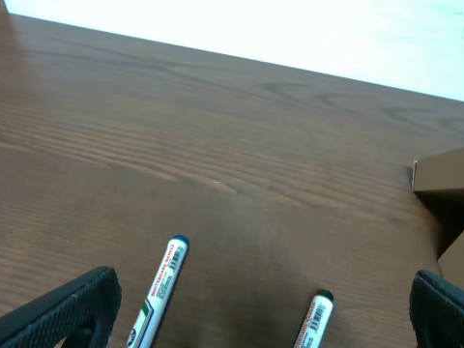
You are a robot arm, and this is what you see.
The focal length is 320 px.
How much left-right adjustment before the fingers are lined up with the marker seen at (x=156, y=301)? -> left by 7.3 centimeters
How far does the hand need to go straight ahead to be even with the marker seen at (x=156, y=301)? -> 8.5 centimeters
